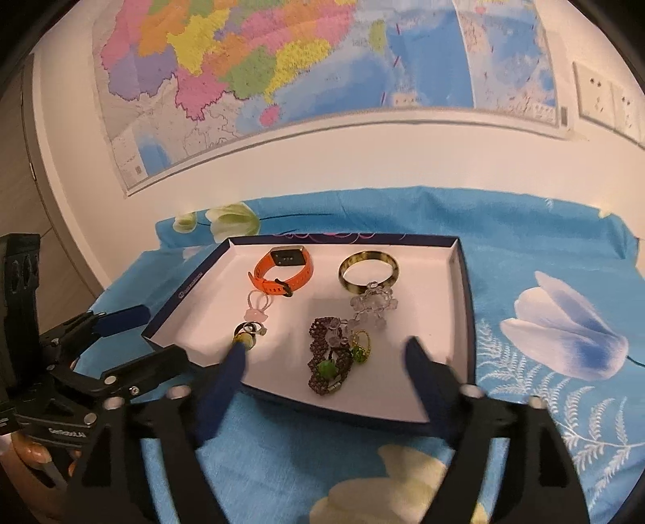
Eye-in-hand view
(1) Which is the more distant of the point at (327, 475) and the point at (485, 107)?
Solution: the point at (485, 107)
(2) From the camera, how far is the point at (215, 94)? Round it. Say it as you would aloud.
Solution: twenty-eight centimetres
(3) how far away is the point at (364, 409) from the camera in this shot
Round it. Say it as you would aloud.
Solution: fifteen centimetres
(4) What distance separates the point at (406, 392) from the camera? Round it. Say it as you would aloud.
Solution: fifteen centimetres
(5) Would you say the point at (124, 377) lies more than 6 centimetres from where the camera is? Write 1 for yes and 0 for no.
Solution: 1
(6) Camera-to-point at (438, 96) range? Round it. Say it as you would aloud.
Solution: twenty-two centimetres
(7) Tell me the distance between the point at (124, 377) and the point at (364, 409). Round it. Say it as you would aloud.
Solution: fifteen centimetres
(8) How far is the point at (215, 94) to the point at (485, 107)? Round it. Say it as you would aloud.
Solution: thirty-nine centimetres
